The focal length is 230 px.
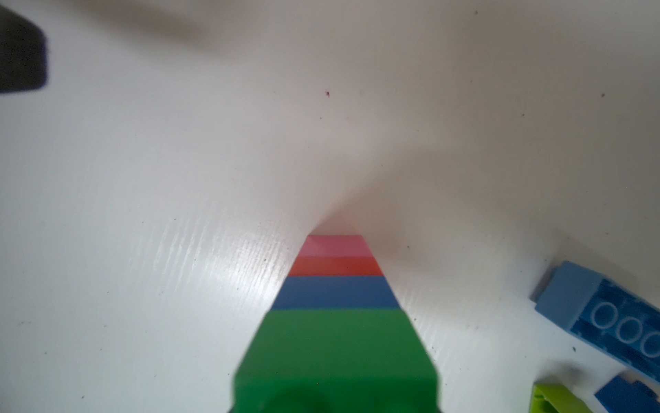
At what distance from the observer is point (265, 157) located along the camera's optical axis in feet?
0.389

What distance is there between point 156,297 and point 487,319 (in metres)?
0.185

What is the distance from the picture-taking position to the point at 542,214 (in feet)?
0.426

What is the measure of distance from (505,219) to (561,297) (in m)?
0.045

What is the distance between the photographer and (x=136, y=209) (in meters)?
0.118

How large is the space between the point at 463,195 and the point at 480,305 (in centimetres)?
6.1

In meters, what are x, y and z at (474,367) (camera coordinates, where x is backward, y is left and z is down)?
(-0.136, -0.083, 0.091)

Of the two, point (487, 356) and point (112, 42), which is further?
point (487, 356)

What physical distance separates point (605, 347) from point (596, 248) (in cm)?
4.9

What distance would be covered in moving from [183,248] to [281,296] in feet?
0.274

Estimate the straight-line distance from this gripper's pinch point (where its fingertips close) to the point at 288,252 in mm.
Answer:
46

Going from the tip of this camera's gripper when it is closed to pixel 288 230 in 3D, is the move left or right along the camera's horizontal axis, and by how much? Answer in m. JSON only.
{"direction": "left", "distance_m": 0.025}

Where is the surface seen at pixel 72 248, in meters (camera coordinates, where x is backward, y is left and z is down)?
(-0.119, 0.135, 0.022)

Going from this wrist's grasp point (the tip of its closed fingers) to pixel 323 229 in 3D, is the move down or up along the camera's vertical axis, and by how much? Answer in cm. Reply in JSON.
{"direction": "up", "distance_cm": 3.8}

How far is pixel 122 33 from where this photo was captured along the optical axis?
0.110m

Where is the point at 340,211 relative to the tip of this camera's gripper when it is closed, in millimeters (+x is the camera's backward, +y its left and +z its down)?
(-29, -3, -46)

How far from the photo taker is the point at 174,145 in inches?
4.56

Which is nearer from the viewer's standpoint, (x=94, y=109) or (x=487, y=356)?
(x=94, y=109)

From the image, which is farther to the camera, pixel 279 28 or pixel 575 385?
pixel 575 385

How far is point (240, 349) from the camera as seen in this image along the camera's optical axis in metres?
0.128

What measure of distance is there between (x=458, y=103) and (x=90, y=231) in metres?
0.201

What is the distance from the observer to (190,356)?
127 millimetres

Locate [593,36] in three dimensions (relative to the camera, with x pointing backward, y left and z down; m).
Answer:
(-0.123, -0.139, -0.083)

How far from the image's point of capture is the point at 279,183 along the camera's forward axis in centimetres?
12.0

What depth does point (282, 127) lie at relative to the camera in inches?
4.64
